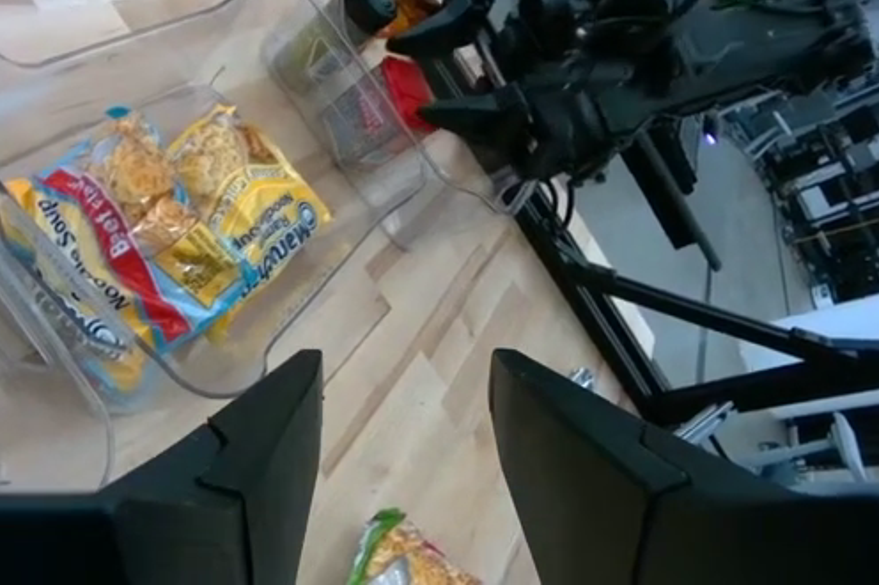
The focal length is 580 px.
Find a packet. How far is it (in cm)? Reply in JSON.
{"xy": [257, 204], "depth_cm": 35.5}
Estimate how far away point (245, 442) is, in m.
0.068
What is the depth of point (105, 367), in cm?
26.6
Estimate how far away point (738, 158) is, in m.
5.340
